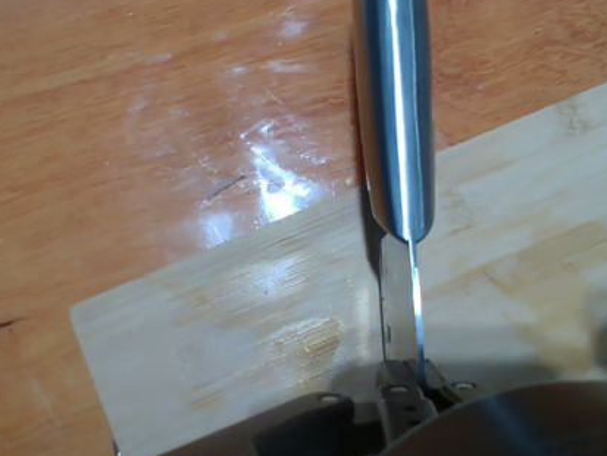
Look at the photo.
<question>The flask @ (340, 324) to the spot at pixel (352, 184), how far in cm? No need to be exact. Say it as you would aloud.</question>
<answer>flask not visible</answer>
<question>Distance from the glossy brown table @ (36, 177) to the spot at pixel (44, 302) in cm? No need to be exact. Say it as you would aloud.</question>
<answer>six centimetres</answer>
